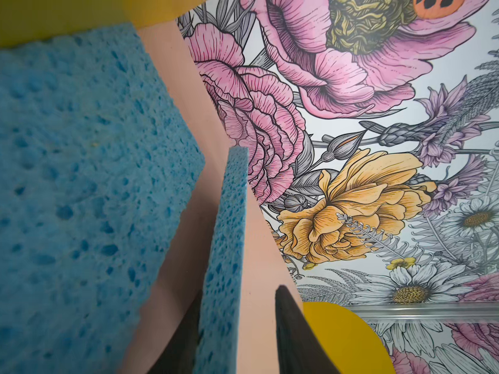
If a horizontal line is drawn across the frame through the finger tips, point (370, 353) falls below it.
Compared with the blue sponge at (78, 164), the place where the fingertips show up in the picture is lower.
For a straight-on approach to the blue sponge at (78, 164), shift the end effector 1.9 inches left and 2.5 inches up.
